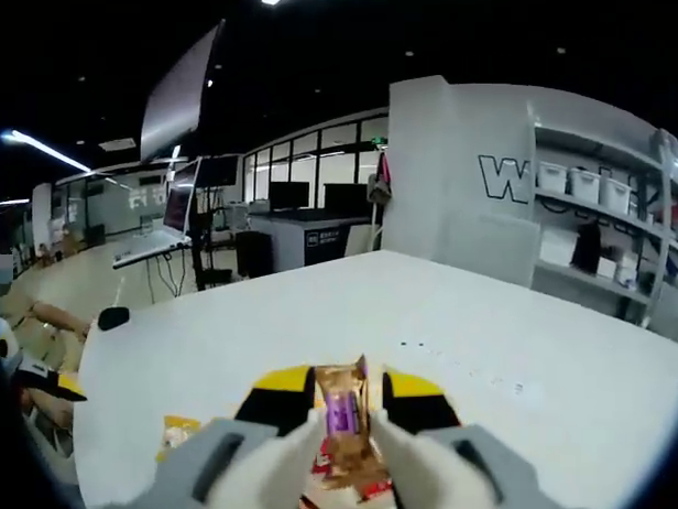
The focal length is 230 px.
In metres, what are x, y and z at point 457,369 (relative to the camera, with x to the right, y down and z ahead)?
(0.194, 0.188, 0.310)

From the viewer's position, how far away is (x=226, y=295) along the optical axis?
1.775 ft

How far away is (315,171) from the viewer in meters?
4.250

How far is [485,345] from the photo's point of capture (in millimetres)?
365

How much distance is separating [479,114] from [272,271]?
2925mm

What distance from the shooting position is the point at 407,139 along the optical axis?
2.266 meters

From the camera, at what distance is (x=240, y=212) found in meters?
4.525

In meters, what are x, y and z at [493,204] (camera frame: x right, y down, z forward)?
(1.552, -0.525, 1.919)

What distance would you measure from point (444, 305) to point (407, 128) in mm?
2359

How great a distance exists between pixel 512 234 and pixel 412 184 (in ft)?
5.661

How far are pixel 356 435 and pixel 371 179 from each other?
262.1cm

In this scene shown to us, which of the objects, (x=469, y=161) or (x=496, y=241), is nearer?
(x=496, y=241)

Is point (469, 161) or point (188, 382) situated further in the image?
point (469, 161)

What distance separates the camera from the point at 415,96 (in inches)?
82.07

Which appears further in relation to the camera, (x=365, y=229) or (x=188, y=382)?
(x=365, y=229)

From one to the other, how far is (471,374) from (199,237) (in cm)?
84.9

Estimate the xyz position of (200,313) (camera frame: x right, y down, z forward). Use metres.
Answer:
(-0.312, 0.129, 0.442)

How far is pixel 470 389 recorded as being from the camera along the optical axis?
0.856 feet

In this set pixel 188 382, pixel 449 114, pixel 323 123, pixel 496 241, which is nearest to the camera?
pixel 188 382

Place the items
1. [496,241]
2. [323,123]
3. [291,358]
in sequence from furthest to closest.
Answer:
[323,123]
[496,241]
[291,358]

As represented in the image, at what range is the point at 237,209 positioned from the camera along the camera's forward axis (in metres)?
4.514

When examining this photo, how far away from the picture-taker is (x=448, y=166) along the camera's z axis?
2.086m

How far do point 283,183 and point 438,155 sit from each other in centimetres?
181.2
